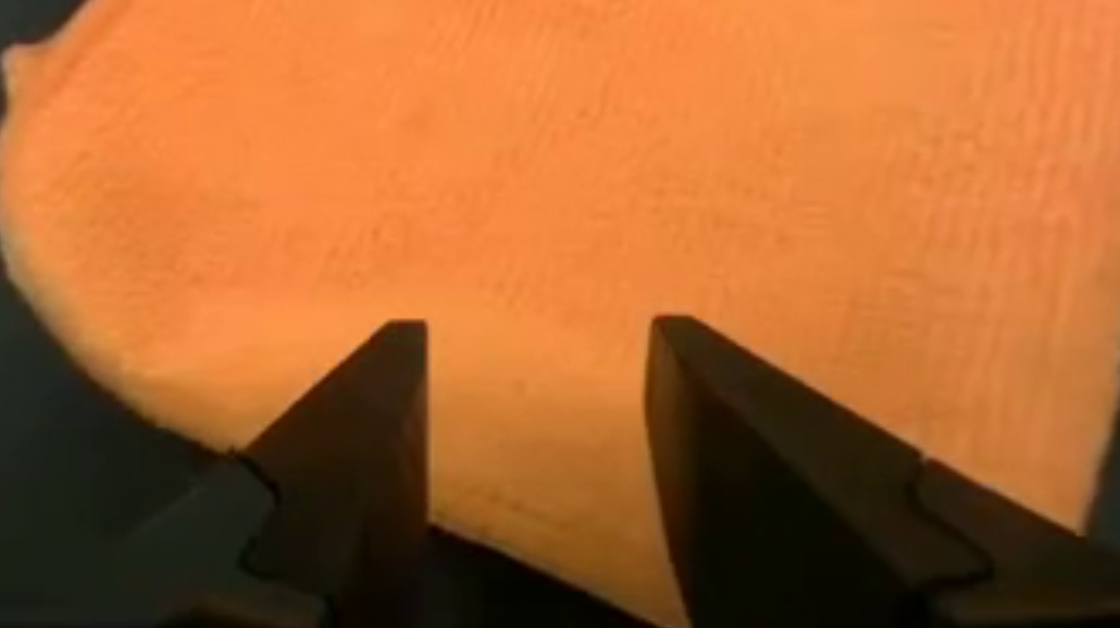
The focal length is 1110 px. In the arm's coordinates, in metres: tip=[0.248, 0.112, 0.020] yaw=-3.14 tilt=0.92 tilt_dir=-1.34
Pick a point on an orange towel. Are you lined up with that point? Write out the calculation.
Orange towel: pixel (646, 1)
Going straight down, the gripper lands at: (573, 417)
Offset right in the image ≈ 0.013 m
Offset up in the image ≈ 0.058 m
Image right, in the arm's axes = (cos(yaw), sin(yaw)) = (cos(-3.14), sin(-3.14)) = (-1.000, -0.002)
Image up, in the arm's axes = (-sin(yaw), cos(yaw)) = (0.002, -1.000)
Move = offset right × image right + offset up × image up = 0.013 × (-1.000, -0.002) + 0.058 × (0.002, -1.000) = (-0.013, -0.058) m
New position = tip + move = (0.248, 0.112) + (-0.013, -0.058) = (0.235, 0.054) m
Distance to move = √((-0.013)² + (-0.058)²) = 0.059 m
Lined up (within 0.02 m)? 0.059 ≥ 0.02, so no
